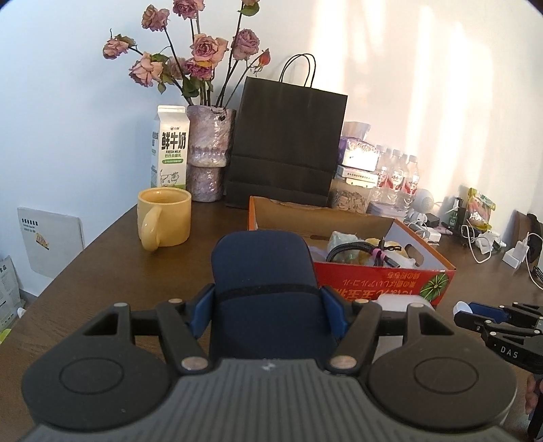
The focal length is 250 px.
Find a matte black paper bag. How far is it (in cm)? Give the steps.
Position in the image: (287, 132)
Edge pixels: (234, 139), (337, 157)
Apparent size = sqrt((337 - 234)^2 + (157 - 139)^2) = 105 px
Physical size ≈ 25.8 cm
Distance = focal length * physical size / apparent size = 250 * 25.8 / 105 = 61.4 cm
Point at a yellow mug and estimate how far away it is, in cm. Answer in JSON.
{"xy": [163, 207], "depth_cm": 37.3}
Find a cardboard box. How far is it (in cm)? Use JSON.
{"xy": [312, 223], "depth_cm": 52.3}
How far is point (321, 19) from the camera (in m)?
0.553
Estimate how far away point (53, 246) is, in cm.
77.6
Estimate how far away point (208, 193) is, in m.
0.640
